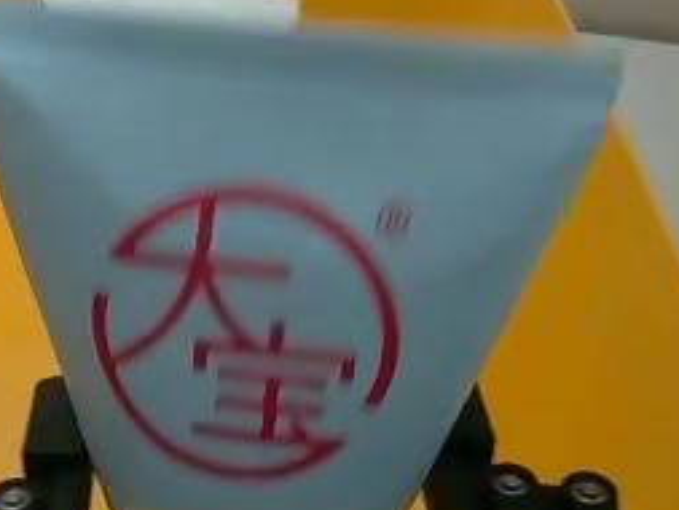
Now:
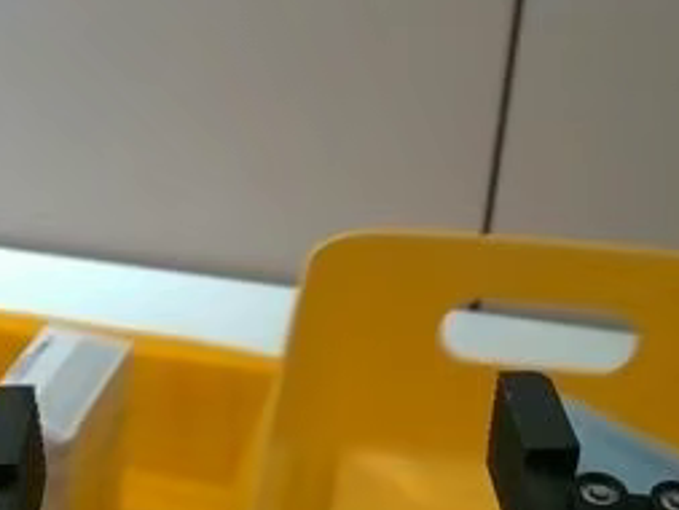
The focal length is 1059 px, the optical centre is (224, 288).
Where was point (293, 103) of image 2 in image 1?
out of view
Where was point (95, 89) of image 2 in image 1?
out of view
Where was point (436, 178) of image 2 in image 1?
out of view
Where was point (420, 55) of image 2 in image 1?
out of view
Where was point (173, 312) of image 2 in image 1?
out of view
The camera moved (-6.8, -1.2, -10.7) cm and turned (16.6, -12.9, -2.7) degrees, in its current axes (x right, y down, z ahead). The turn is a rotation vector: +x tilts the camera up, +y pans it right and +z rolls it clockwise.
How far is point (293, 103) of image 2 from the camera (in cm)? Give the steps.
Match in image 1: out of view, so can't triangulate
Estimated depth ≈ 53.4 cm
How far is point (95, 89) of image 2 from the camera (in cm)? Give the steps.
Match in image 1: out of view, so can't triangulate
Estimated depth ≈ 56.3 cm
